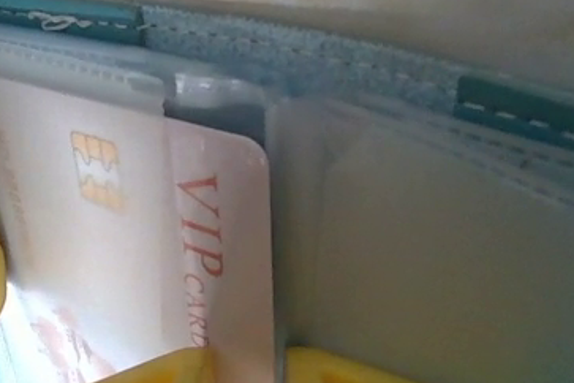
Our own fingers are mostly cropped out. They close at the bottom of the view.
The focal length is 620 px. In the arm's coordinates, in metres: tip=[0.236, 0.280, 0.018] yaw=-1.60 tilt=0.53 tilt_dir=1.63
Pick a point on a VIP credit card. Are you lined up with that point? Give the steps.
VIP credit card: pixel (222, 246)
Where the gripper would land: (249, 376)
Offset right in the image ≈ -0.005 m
Offset up in the image ≈ 0.023 m
Image right, in the arm's axes = (cos(yaw), sin(yaw)) = (cos(-1.60), sin(-1.60)) = (-0.029, -1.000)
Image up, in the arm's axes = (-sin(yaw), cos(yaw)) = (1.000, -0.029)
Move = offset right × image right + offset up × image up = -0.005 × (-0.029, -1.000) + 0.023 × (1.000, -0.029) = (0.023, 0.004) m
Target = tip + move = (0.236, 0.280) + (0.023, 0.004) = (0.259, 0.284) m
Distance to move = √(0.023² + 0.004²) = 0.023 m
Lined up (within 0.02 m)? 0.023 ≥ 0.02, so no
